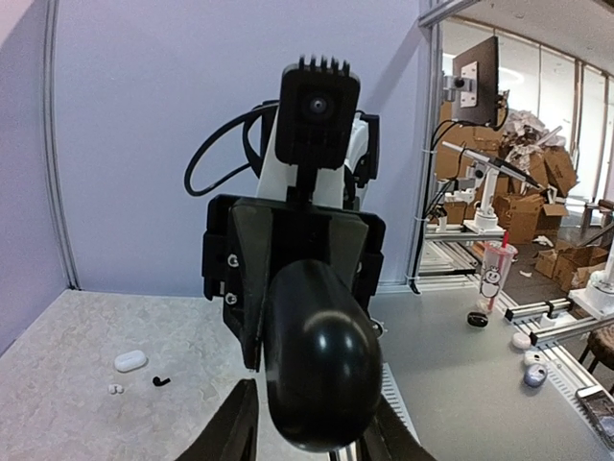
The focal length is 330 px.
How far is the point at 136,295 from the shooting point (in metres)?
0.791

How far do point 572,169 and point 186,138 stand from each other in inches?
191.22

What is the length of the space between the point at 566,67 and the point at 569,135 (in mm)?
1041

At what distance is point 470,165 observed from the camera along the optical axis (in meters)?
0.903

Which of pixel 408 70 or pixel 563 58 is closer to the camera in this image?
pixel 408 70

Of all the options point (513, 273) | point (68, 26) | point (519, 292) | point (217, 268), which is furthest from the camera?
point (513, 273)

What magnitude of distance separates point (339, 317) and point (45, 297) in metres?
0.975

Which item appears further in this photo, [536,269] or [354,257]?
[536,269]

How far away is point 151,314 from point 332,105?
74.0 cm

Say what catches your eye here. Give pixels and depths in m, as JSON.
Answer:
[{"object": "white case", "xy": [131, 360], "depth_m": 0.541}]

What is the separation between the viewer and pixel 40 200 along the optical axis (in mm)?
695

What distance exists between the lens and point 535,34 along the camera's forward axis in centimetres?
317.3

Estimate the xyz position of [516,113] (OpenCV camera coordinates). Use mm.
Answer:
(2663, -1410, 3351)

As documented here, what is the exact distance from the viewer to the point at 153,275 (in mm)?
853

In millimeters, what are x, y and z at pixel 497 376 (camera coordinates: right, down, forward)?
(386, 302, 529)

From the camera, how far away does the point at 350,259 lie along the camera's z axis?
14.5 centimetres

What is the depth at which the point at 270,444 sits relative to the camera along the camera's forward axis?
41.5 centimetres

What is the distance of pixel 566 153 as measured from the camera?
11.113 feet
